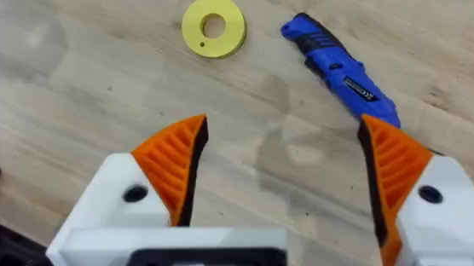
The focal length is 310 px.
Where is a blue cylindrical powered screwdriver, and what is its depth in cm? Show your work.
Position in the image: (339, 71)
Endpoints: (328, 88), (357, 61)
Apparent size = √((357 - 328)² + (88 - 61)²) = 40 px
Physical size ≈ 5.3 cm
Distance = focal length × physical size / apparent size = 310 × 5.3 / 40 = 41.1 cm
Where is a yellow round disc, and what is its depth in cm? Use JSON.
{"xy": [213, 26], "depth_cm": 45.3}
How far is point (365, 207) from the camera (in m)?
0.43
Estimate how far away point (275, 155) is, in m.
0.44
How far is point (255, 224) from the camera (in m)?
0.43
